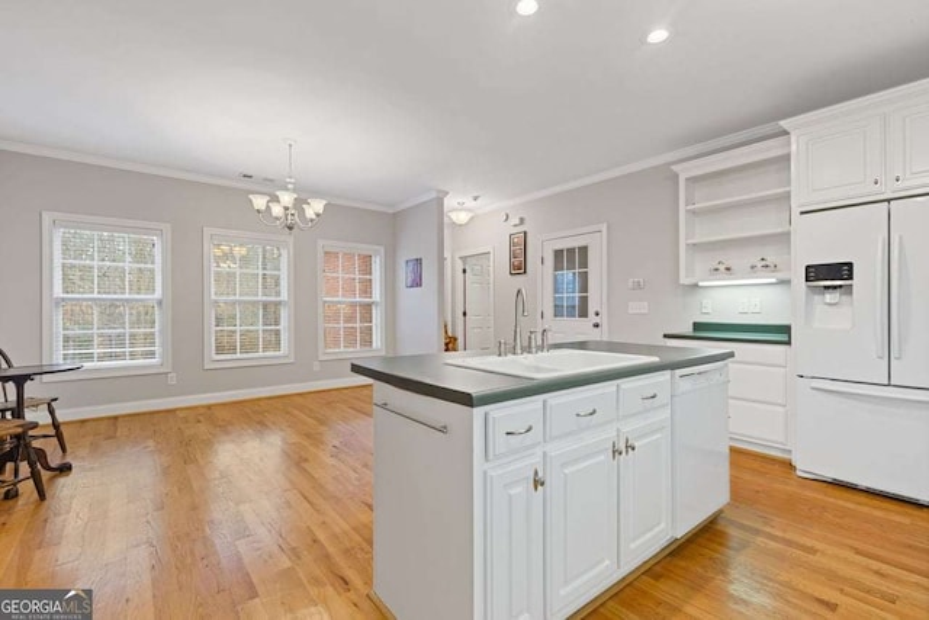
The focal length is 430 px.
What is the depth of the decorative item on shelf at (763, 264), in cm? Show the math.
Edges: (749, 264), (778, 265)
Real size ≈ 24.8 cm
Size in the image = sqrt((778 - 749)^2 + (265 - 264)^2) = 29 px
Distance = focal length * real size / size in the image = 430 * 24.8 / 29 = 367.7 cm
